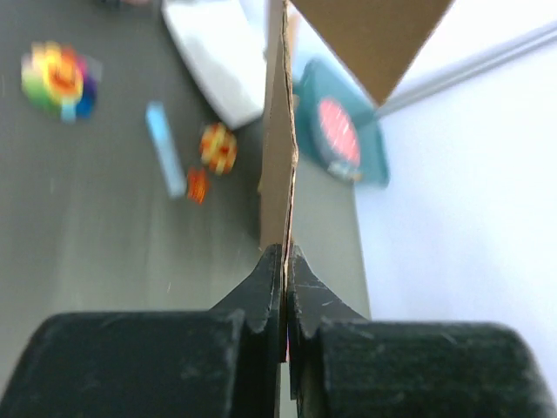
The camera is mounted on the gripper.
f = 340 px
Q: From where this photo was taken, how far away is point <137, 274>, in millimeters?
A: 385 millimeters
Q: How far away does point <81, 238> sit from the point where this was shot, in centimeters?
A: 34.8 centimeters
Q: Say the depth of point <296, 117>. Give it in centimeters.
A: 74.4 centimeters
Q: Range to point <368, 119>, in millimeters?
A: 1001 millimeters
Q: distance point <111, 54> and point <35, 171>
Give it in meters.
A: 0.194 meters
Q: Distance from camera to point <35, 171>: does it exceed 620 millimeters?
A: no
